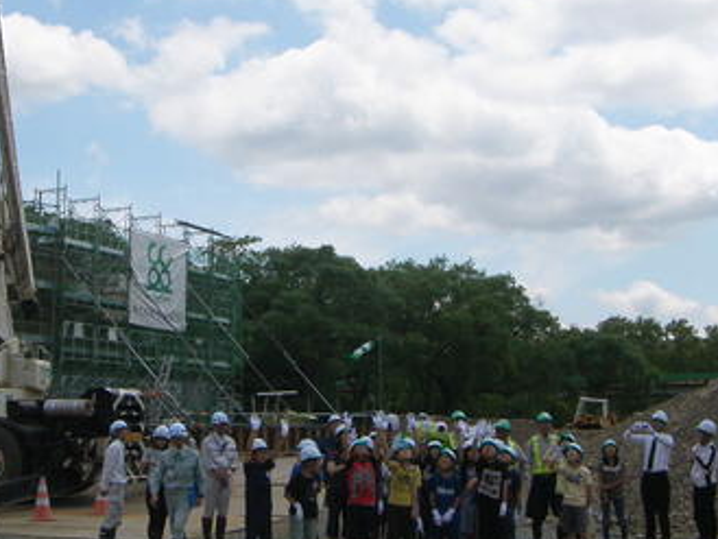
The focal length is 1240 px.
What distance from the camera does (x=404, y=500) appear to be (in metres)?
13.6

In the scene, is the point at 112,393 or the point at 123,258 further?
the point at 123,258

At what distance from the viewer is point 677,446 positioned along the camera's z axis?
21.2 metres

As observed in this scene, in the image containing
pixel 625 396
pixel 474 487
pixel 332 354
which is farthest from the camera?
pixel 625 396

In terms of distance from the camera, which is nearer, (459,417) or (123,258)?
(459,417)

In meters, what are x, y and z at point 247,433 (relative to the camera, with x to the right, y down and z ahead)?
(-3.50, 5.13, 38.97)

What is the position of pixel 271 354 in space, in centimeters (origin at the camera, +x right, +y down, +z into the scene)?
(-412, 400, 5834)

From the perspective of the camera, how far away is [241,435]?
38.9 m

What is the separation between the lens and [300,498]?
1281cm

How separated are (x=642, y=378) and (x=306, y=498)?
214 ft

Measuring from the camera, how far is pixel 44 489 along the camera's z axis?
19886mm

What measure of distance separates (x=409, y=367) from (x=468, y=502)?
47786 millimetres

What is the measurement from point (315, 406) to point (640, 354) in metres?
26.3

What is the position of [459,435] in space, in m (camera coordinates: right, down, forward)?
(1.89, 3.13, 23.72)

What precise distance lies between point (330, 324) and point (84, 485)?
114ft

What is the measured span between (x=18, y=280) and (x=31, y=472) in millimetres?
4283

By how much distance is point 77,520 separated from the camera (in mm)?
19978

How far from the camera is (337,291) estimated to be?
60455 mm

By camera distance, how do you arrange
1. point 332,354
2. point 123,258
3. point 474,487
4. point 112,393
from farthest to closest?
point 332,354
point 123,258
point 112,393
point 474,487

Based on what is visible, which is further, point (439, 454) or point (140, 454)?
point (140, 454)

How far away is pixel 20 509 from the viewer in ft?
71.2

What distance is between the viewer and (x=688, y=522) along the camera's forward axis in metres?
17.4

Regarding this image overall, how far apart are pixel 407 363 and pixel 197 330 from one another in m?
16.2
